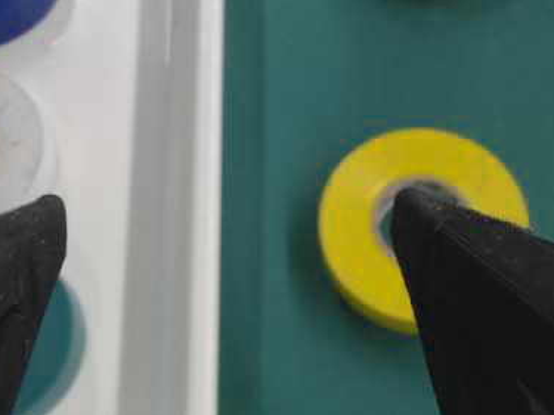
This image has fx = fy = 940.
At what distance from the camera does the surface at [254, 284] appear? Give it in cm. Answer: Estimated at 35.9 centimeters.
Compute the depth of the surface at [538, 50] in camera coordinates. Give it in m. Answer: I'd say 0.385 meters.
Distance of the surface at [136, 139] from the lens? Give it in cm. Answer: 38.1 centimeters.
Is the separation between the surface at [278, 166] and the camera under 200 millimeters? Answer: No
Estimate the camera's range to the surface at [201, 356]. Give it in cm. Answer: It's roughly 31.0 centimeters from the lens.
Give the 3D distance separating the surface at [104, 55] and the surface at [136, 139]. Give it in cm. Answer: I get 4.3 centimeters.
